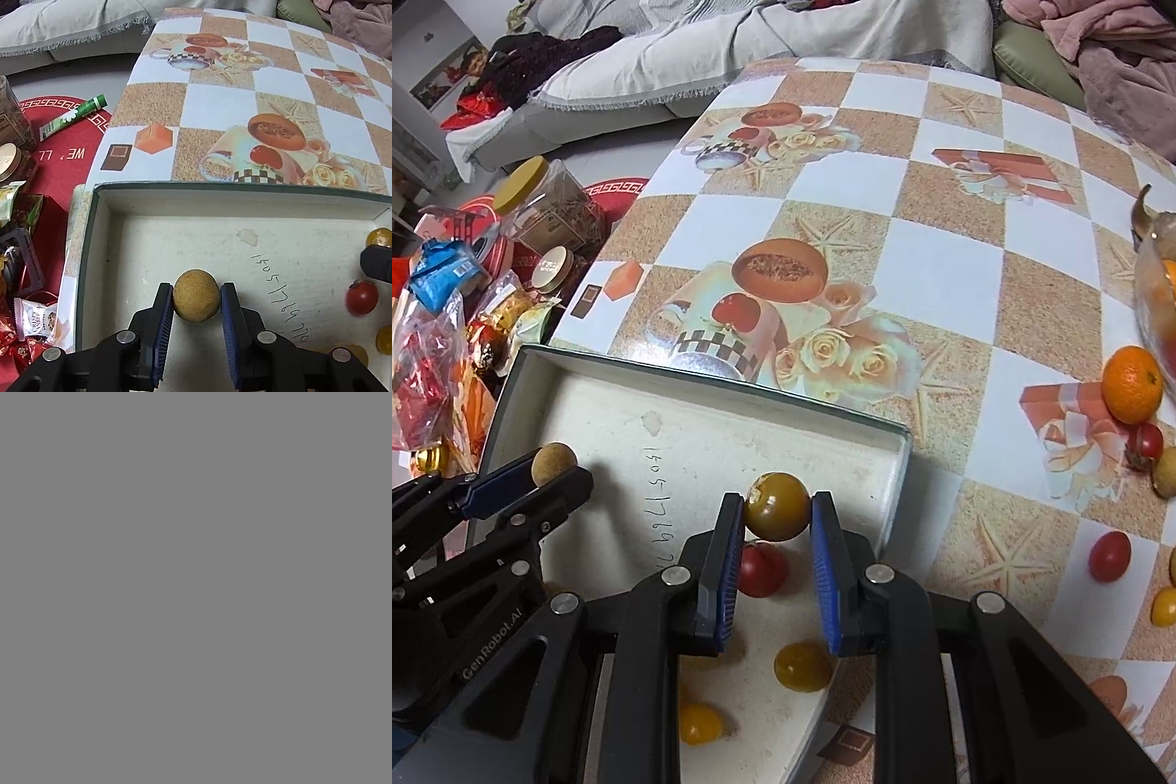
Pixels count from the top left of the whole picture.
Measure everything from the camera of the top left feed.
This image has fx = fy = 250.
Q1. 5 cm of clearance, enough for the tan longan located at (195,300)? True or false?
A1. True.

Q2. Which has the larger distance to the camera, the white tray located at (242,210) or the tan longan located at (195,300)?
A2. In terms of distance to the camera, between the white tray located at (242,210) and the tan longan located at (195,300) the larger belongs to the white tray.

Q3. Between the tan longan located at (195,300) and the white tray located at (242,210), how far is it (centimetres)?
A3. The direct distance between the white tray located at (242,210) and the tan longan located at (195,300) works out to 6.9 cm.

